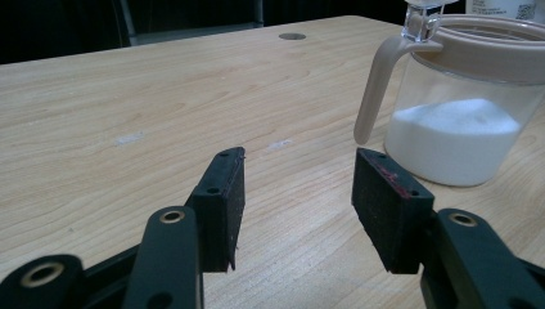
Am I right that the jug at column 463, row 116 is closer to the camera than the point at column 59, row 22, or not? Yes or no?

yes

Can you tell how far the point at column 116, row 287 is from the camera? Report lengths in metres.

0.061 m

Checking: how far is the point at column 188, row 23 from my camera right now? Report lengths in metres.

1.537 m

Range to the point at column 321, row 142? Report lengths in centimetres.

23.2 cm

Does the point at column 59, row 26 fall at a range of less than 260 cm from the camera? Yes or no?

yes

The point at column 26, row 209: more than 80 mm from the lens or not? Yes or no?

yes

